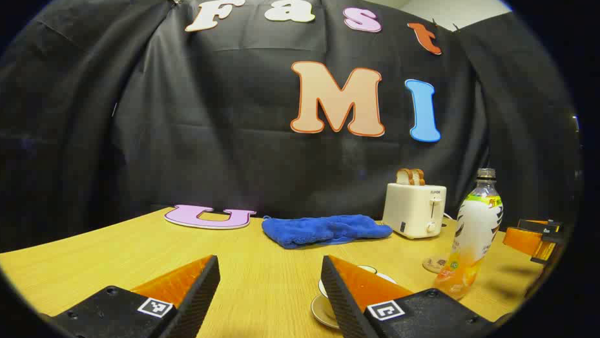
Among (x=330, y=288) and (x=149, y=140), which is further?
(x=149, y=140)

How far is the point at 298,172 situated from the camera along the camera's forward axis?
2.355ft

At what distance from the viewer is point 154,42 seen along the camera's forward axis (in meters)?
0.546

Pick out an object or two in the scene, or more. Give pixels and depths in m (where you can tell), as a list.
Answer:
- bottle [471,236]
- coaster [433,264]: 0.273 m
- teacup [368,269]

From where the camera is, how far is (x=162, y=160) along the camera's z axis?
2.060 feet

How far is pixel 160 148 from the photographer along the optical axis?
619 millimetres

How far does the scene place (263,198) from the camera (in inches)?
28.48

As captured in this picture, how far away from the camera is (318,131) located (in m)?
0.706

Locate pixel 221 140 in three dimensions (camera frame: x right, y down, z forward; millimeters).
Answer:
(-277, -115, 687)

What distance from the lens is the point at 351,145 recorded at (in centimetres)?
71.4

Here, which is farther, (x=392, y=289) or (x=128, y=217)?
(x=128, y=217)

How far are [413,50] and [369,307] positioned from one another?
1.132 m

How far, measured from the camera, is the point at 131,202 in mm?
570

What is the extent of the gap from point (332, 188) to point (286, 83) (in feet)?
1.499

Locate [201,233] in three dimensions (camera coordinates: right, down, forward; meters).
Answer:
(-0.230, 0.176, 0.428)

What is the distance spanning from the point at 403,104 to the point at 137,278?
967mm

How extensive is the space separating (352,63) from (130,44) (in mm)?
902

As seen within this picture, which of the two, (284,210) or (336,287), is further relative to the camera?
(284,210)
